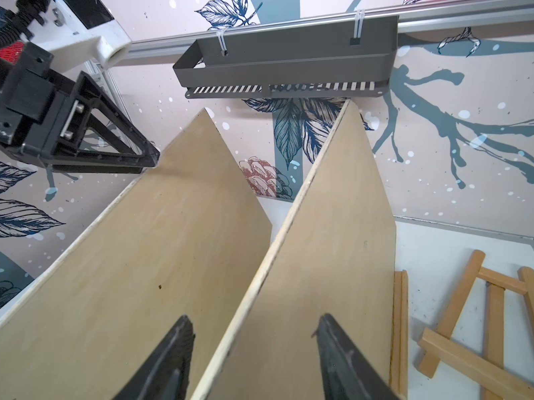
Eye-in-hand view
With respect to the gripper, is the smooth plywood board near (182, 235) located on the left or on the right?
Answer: left
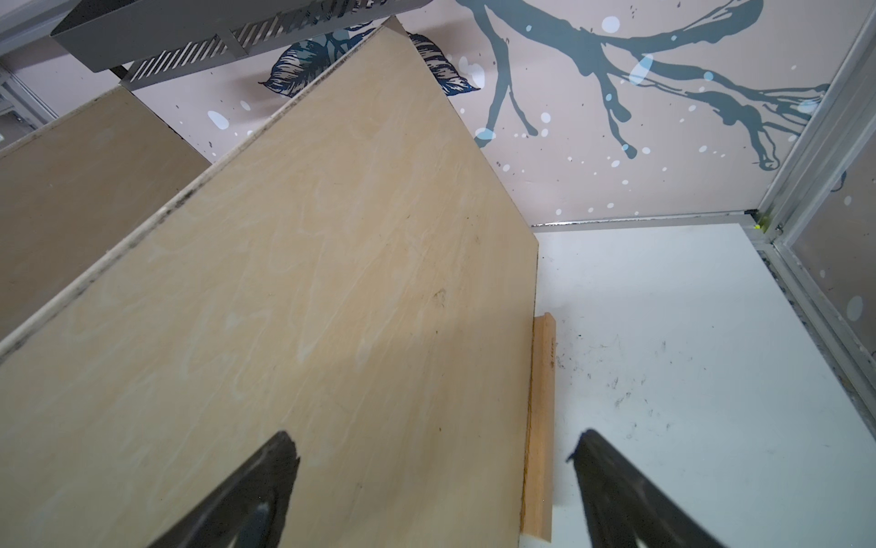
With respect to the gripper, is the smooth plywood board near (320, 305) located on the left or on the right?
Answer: left
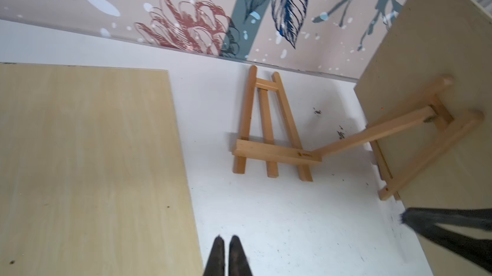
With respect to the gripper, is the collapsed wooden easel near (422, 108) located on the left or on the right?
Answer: right
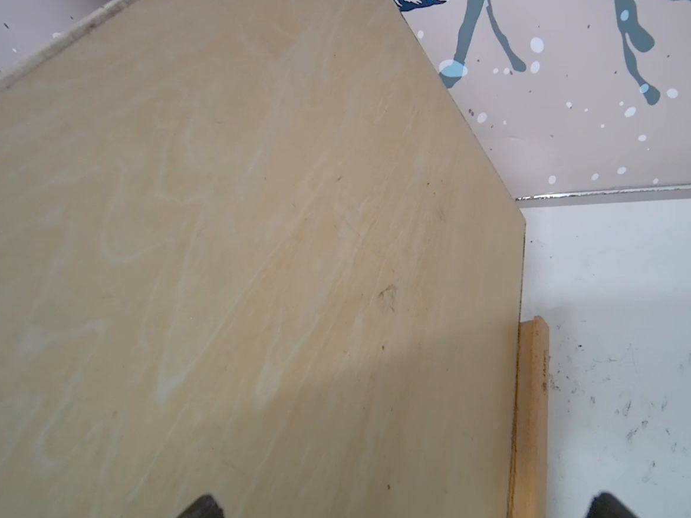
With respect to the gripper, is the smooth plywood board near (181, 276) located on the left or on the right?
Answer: left
